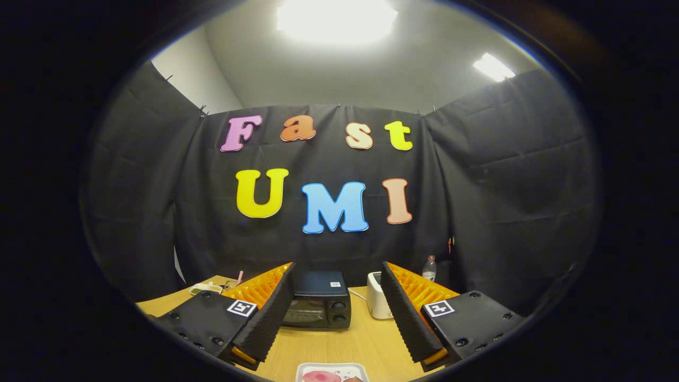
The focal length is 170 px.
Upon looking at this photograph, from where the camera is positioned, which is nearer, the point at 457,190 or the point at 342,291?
the point at 342,291

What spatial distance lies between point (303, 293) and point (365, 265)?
53.1 cm

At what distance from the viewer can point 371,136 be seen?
3.397 ft

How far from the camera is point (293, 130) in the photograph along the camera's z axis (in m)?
0.968

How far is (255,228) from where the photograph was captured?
0.805 meters

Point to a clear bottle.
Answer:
(429, 269)

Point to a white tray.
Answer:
(334,369)

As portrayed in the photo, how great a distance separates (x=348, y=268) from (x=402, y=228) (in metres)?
0.404

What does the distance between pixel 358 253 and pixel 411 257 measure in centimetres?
34.1

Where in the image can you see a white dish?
[206,289]

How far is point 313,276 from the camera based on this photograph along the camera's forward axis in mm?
548

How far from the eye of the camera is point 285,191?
0.877 meters

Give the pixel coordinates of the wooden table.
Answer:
(339,345)

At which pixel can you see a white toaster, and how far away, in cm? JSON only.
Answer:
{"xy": [377, 302], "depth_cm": 44.0}

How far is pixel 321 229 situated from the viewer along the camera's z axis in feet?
2.830

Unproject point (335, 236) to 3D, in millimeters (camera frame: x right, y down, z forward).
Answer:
(-46, 257, 868)

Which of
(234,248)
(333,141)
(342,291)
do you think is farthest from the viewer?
(333,141)

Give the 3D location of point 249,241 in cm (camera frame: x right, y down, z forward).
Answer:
(-51.0, 29.5, 78.5)

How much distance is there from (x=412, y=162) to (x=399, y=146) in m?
0.145

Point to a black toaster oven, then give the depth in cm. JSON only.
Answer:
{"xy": [318, 303], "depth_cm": 38.3}

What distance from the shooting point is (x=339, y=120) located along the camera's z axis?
103.1 cm

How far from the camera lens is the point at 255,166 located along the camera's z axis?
0.877m

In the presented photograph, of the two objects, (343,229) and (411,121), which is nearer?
(343,229)
